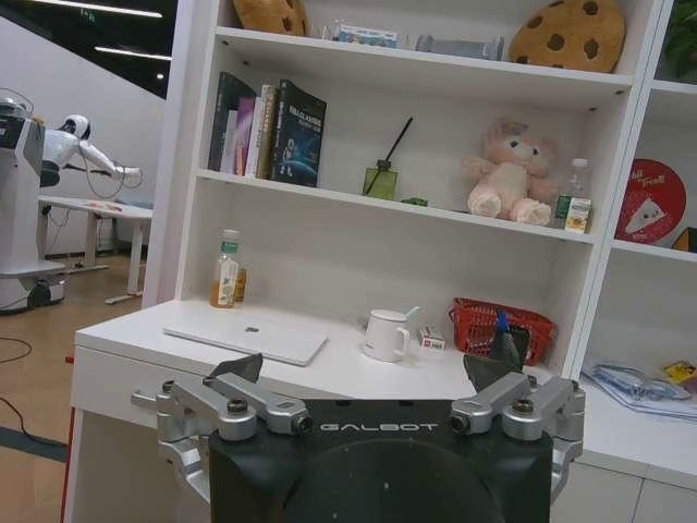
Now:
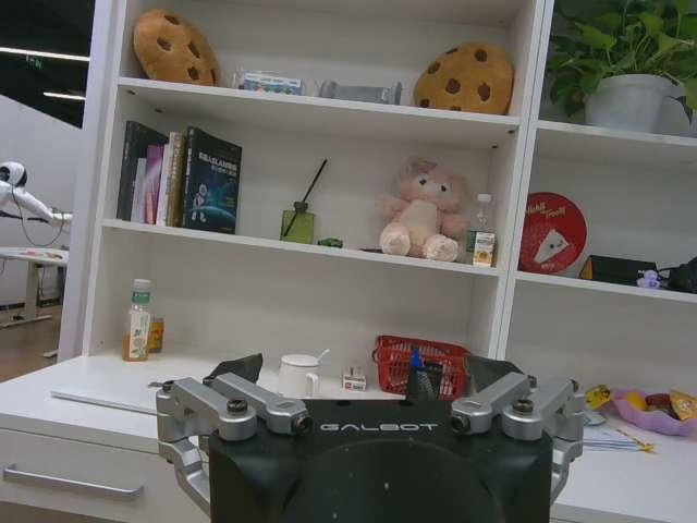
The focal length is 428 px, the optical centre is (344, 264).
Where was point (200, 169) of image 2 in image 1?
[290, 123]
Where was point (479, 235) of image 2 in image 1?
[574, 201]
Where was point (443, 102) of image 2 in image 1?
[543, 60]
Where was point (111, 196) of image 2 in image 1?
[204, 147]
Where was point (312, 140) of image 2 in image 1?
[398, 96]
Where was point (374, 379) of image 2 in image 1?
[450, 340]
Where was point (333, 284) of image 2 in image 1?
[411, 245]
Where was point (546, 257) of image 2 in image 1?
[638, 227]
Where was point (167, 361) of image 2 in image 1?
[251, 310]
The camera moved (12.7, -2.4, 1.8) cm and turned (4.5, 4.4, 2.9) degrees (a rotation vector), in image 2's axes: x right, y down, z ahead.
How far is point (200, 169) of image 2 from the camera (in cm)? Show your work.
In image 1: (290, 123)
Lens distortion: small
Corrected for the turn = (290, 123) rotated by (-4.5, -4.4, -2.9) degrees = (252, 161)
Shift in x = 252 − 200 = 52 px
Pixels from centre = 252 − 344 = -92 px
Depth = (focal length × move right − pixels from centre × move ahead) / shift = (428 × 12.7 − (-92) × 1.8) / 52 = (5435.6 − (-165.6)) / 52 = 5601.2 / 52 = 107.7 cm
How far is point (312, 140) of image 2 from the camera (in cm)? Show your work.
In image 1: (398, 96)
Lens distortion: small
Corrected for the turn = (398, 96) rotated by (-4.5, -4.4, -2.9) degrees = (356, 133)
Shift in x = 356 − 312 = 44 px
Pixels from centre = 356 − 344 = 12 px
Depth = (focal length × move right − pixels from centre × move ahead) / shift = (428 × 12.7 − 12 × 1.8) / 44 = (5435.6 − 21.6) / 44 = 5414 / 44 = 123.0 cm
